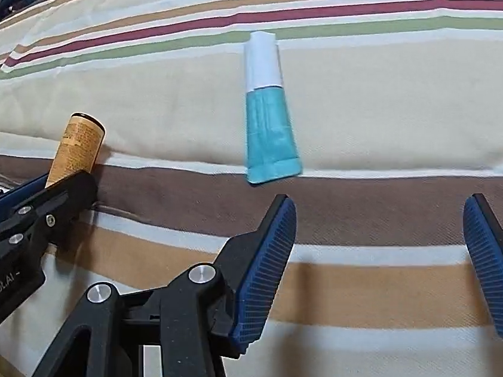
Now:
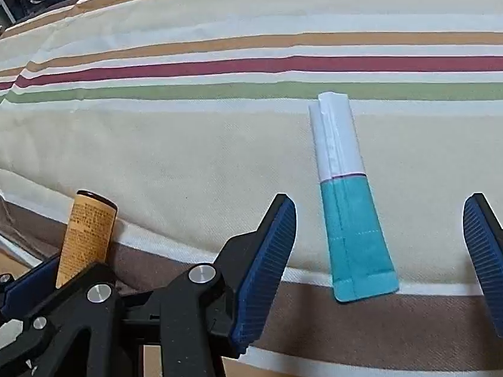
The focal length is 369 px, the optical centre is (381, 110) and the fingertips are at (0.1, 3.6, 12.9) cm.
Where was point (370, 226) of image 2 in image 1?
[281, 123]
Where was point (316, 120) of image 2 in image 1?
[248, 53]
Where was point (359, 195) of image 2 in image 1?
[274, 101]
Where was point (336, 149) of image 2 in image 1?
[259, 71]
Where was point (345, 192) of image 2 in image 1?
[263, 99]
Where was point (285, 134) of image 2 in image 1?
[226, 68]
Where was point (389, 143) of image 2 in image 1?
[310, 68]
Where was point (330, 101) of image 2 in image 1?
[260, 39]
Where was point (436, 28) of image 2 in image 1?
out of view
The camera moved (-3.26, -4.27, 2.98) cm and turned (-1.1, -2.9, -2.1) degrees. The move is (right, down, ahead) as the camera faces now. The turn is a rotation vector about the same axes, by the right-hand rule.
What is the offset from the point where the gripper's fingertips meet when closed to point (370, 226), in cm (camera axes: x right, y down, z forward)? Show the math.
Match in image 1: (281, 123)
Lens distortion: small
Corrected for the turn = (281, 123) rotated by (1.1, 2.9, 2.1) degrees = (301, 113)
Disparity in y = 113 - 226 = -113 px
Pixels from centre = 113 - 110 = 3 px
Depth = (focal length * move down - pixels from centre * move ahead) / disparity = (369 * (-4.27) - 3 * 2.98) / (-113) = (-1575.63 - 8.94) / (-113) = -1584.57 / (-113) = 14.0 cm
Right of the camera: about -0.4 cm
Down from the camera: about 4.6 cm
Offset = (right, down, depth) - fingertips = (-0.4, 4.6, 14.0) - (0.1, 3.6, 12.9) = (-0.5, 1.0, 1.1) cm
Between the fingers? maybe
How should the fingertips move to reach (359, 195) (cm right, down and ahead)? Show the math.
Match in image 1: (274, 101)
Lens distortion: small
Corrected for the turn = (274, 101) rotated by (1.1, 2.9, 2.1) degrees = (294, 91)
Disparity in y = 91 - 195 = -104 px
Pixels from centre = 91 - 110 = -19 px
Depth = (focal length * move down - pixels from centre * move ahead) / disparity = (369 * (-4.27) - (-19) * 2.98) / (-104) = (-1575.63 - (-56.62)) / (-104) = -1519.01 / (-104) = 14.6 cm
Right of the camera = (x - centre x) * depth / focal length = (359 - 381) * 14.6 / 369 = -0.9 cm
Down from the camera = (y - centre y) * depth / focal length = (195 - 110) * 14.6 / 369 = 3.4 cm
Offset = (right, down, depth) - fingertips = (-0.9, 3.4, 14.6) - (0.1, 3.6, 12.9) = (-1.0, -0.2, 1.7) cm
Between the fingers? no
